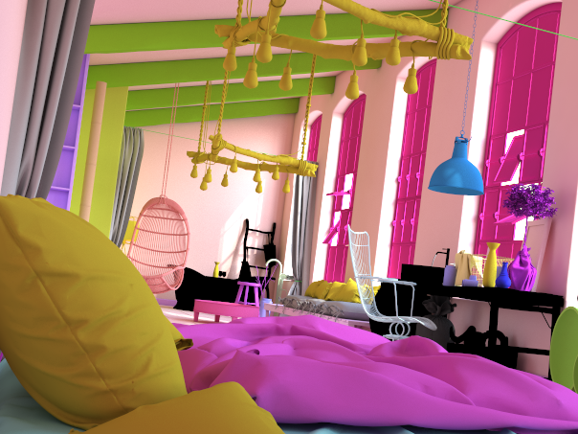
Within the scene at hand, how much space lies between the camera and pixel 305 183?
14.1 meters

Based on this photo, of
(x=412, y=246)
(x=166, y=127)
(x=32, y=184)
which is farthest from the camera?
(x=166, y=127)

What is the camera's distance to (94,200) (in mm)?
11848

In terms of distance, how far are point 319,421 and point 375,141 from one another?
9.69 metres

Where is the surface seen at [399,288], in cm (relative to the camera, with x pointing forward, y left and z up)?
(871, -114, -74)

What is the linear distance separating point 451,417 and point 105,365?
42.0 inches

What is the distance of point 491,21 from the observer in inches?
357

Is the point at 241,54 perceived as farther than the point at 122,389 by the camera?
Yes

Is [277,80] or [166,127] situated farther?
[166,127]

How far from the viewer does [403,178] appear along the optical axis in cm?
1130

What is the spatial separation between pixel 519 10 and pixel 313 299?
461 cm

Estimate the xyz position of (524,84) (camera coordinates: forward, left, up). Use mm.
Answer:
(8646, -2414, 1350)

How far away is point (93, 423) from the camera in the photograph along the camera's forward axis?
2.11 meters

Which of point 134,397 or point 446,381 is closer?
point 134,397

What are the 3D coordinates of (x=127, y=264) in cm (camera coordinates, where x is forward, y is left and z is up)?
(231, 43, -13)

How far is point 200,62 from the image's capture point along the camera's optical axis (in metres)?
11.4

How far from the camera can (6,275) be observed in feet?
6.62

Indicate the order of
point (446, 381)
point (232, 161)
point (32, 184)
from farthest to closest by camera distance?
point (232, 161) > point (32, 184) > point (446, 381)

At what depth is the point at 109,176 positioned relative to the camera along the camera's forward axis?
11921 mm

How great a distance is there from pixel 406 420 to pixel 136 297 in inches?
34.4

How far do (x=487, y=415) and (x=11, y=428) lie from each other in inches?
54.7

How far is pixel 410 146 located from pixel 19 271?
9574 millimetres

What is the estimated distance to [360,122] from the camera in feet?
43.5
